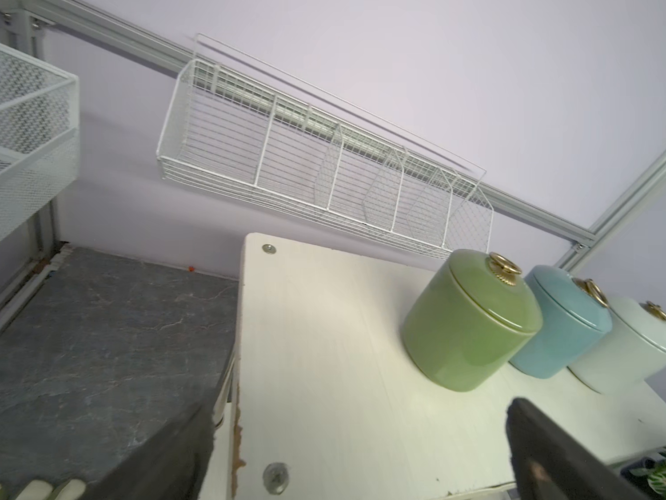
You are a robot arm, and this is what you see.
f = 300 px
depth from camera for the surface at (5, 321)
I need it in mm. 474 millimetres
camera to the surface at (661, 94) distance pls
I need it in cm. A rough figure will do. 57 centimetres
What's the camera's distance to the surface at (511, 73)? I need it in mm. 509 millimetres
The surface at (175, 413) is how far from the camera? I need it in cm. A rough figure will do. 46 centimetres
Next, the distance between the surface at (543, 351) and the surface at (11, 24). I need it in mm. 720 millimetres
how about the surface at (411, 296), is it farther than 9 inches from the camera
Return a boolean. true
